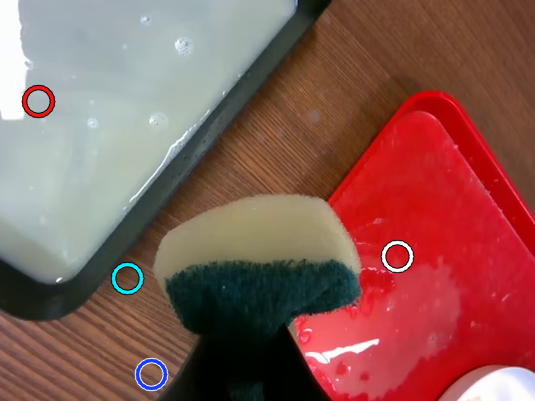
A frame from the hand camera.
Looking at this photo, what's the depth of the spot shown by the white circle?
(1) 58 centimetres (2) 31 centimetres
2
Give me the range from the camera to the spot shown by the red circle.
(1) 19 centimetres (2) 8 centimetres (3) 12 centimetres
1
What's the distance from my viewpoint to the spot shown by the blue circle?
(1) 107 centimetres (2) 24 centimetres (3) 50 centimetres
2
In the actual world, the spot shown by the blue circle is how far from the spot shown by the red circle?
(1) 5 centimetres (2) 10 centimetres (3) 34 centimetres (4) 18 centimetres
4
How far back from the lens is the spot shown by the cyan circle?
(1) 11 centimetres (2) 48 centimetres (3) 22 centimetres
3
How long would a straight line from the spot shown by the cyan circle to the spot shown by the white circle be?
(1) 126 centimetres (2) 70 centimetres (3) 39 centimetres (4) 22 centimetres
4
